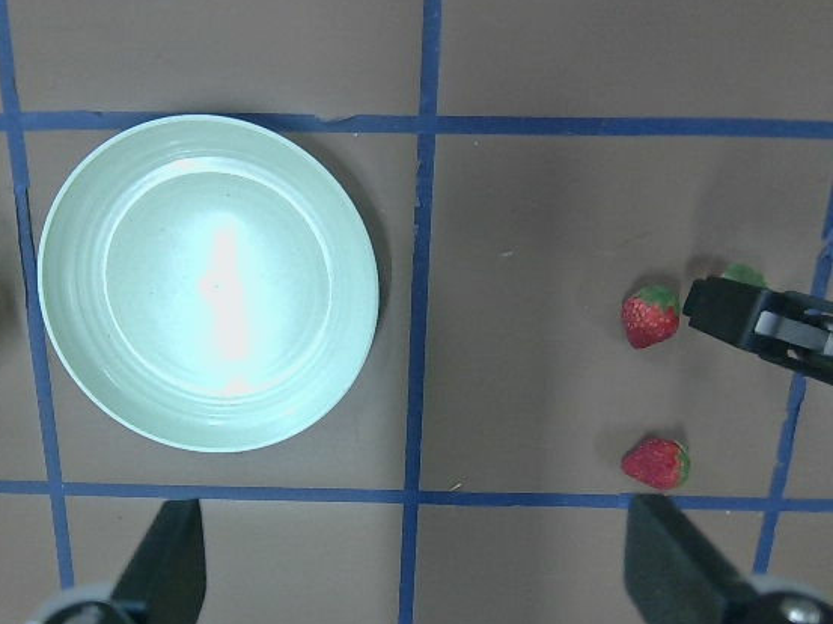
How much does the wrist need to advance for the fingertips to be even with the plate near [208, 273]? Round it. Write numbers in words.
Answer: twenty-seven centimetres
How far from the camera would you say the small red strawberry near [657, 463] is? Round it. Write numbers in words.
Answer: forty-three centimetres
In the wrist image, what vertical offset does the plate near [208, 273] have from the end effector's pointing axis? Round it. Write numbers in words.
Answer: two centimetres up
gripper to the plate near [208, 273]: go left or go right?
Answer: left
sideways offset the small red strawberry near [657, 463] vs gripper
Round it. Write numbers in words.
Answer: sixteen centimetres right
